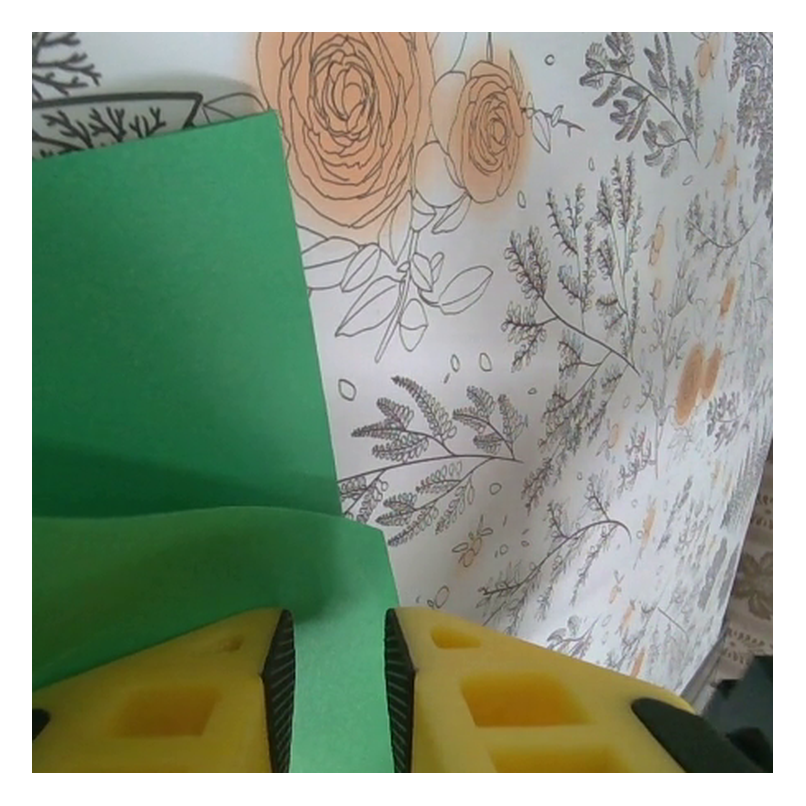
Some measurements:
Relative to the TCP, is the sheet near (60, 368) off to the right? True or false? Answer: False
